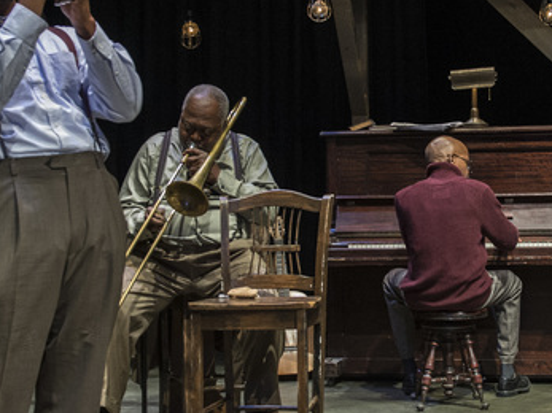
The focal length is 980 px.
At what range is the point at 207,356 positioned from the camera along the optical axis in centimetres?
456

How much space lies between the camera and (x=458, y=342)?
17.4ft

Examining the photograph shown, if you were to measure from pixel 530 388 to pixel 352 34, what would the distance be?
2.44 m

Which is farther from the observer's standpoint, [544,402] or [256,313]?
[544,402]

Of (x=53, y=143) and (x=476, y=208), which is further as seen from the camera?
(x=476, y=208)

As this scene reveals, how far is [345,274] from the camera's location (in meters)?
5.90

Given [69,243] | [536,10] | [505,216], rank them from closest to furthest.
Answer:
[69,243] < [505,216] < [536,10]

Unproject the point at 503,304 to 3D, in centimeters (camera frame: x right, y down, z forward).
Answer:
(122, 53, 519)

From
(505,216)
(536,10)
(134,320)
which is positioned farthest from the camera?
(536,10)

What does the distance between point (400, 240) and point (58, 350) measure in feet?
11.5

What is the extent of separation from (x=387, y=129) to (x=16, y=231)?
3.84 meters

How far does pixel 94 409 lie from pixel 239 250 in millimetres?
2076

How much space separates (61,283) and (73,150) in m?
0.32

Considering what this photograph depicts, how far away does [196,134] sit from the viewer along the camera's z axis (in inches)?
176

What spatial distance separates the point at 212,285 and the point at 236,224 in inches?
13.0

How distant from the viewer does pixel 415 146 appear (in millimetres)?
5861

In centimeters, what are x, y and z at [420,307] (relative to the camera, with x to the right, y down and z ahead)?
(73, 51, 487)

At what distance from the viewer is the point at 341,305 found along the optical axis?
232 inches

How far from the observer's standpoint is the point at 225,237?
13.0 feet

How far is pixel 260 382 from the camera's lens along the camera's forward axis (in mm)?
3906

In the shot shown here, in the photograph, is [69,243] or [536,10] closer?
[69,243]

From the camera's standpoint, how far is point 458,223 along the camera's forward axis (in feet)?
15.7

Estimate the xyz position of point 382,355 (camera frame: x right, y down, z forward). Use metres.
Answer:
(0.64, 0.89, 5.85)
